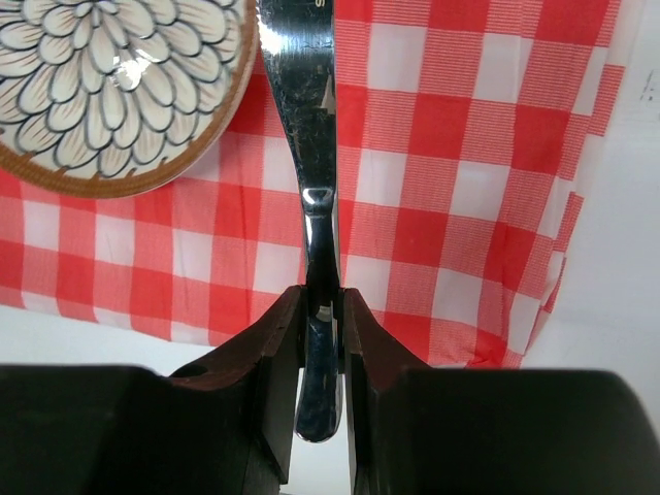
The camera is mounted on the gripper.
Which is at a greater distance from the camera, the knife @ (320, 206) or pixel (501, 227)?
It would be pixel (501, 227).
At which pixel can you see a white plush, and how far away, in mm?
This photo doesn't show any white plush.
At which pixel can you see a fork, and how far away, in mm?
The camera can't see the fork from here.
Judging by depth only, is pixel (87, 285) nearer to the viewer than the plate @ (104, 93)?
no
